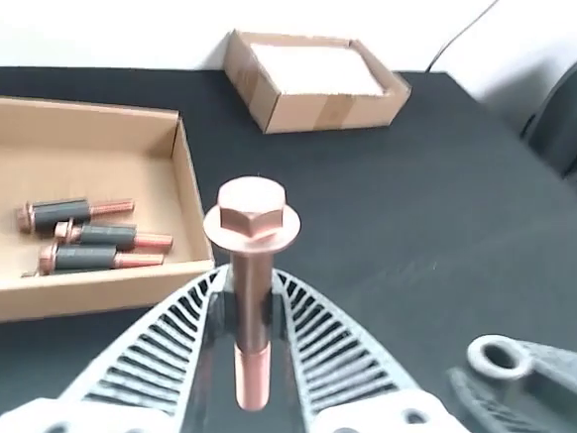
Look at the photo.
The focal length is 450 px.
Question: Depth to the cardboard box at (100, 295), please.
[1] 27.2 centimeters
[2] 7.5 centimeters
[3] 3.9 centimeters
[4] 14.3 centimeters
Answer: [1] 27.2 centimeters

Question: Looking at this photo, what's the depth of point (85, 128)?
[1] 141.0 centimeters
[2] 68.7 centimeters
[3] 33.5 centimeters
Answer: [3] 33.5 centimeters

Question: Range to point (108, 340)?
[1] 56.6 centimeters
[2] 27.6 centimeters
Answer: [2] 27.6 centimeters

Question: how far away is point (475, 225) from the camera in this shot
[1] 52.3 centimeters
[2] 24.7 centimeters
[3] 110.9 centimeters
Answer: [1] 52.3 centimeters

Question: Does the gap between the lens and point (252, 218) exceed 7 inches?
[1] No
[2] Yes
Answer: [1] No

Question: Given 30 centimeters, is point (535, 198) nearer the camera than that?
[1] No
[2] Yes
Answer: [1] No

